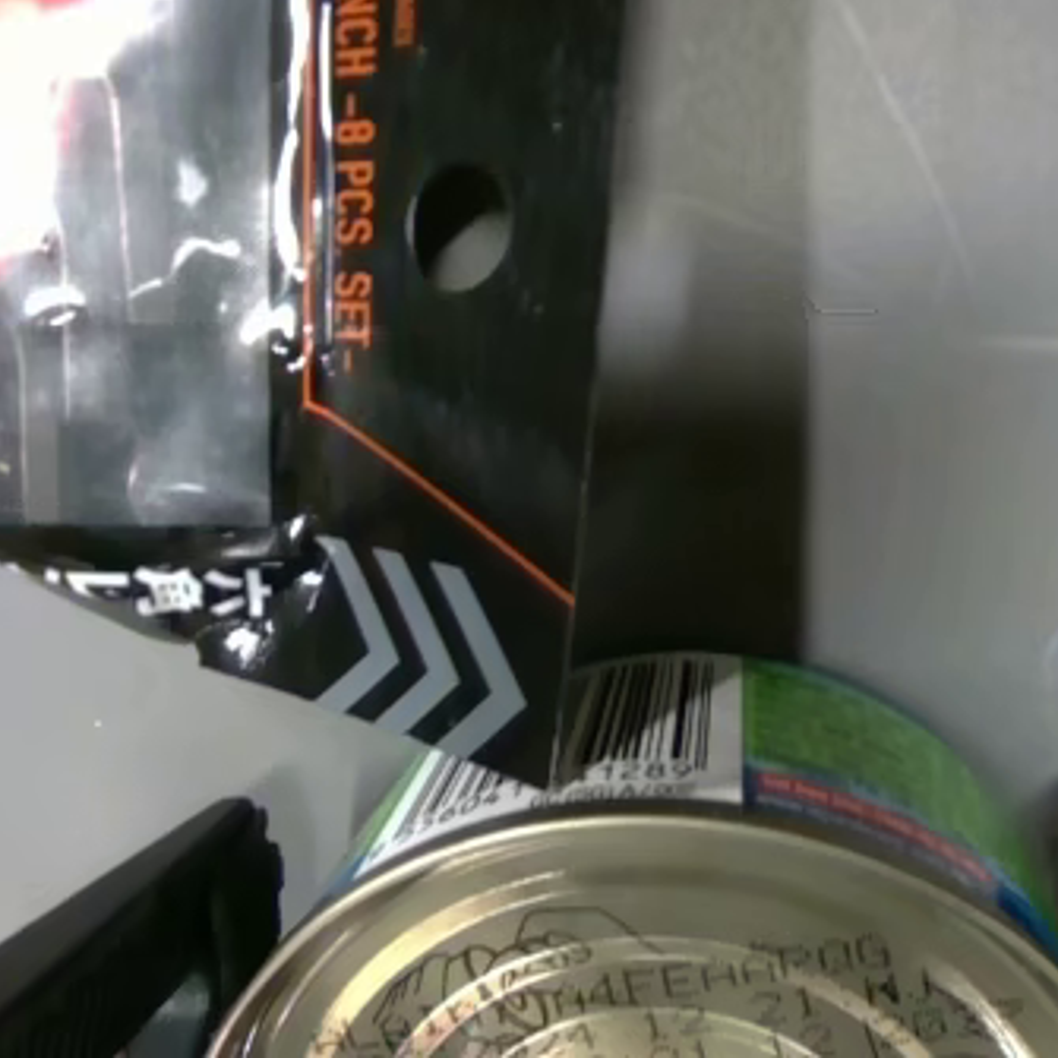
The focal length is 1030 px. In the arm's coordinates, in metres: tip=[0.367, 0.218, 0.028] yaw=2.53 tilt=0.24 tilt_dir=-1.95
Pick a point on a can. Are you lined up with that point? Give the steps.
Can: at (756, 898)
Going straight down, the gripper lands at: (667, 853)
Offset right in the picture ~ 0.008 m
Offset up in the picture ~ 0.010 m, after correcting for the viewing angle (in raw pixels, the point is below the landing spot)
Picture right, in the arm's axes = (cos(yaw), sin(yaw)) = (cos(2.53), sin(2.53)) = (-0.819, 0.574)
Picture up, in the arm's axes = (-sin(yaw), cos(yaw)) = (-0.574, -0.819)
Move = offset right * picture right + offset up * picture up = 0.008 * (-0.819, 0.574) + 0.010 * (-0.574, -0.819) = (-0.012, -0.004) m
New position = tip + move = (0.367, 0.218) + (-0.012, -0.004) = (0.355, 0.214) m
Distance to move = sqrt((-0.012)**2 + (-0.004)**2) = 0.013 m
Lined up (within 0.02 m)? 0.013 < 0.02, so yes
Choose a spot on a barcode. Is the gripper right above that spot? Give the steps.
Barcode: at (645, 712)
Going straight down, the gripper lands at: (667, 853)
Offset right in the picture ~ -0.002 m
Offset up in the picture ~ 0.017 m
Picture right, in the arm's axes = (cos(yaw), sin(yaw)) = (cos(2.53), sin(2.53)) = (-0.819, 0.574)
Picture up, in the arm's axes = (-sin(yaw), cos(yaw)) = (-0.574, -0.819)
Move = offset right * picture right + offset up * picture up = -0.002 * (-0.819, 0.574) + 0.017 * (-0.574, -0.819) = (-0.008, -0.015) m
New position = tip + move = (0.367, 0.218) + (-0.008, -0.015) = (0.359, 0.203) m
Distance to move = sqrt((-0.008)**2 + (-0.015)**2) = 0.017 m
Lined up (within 0.02 m)? 0.017 < 0.02, so yes
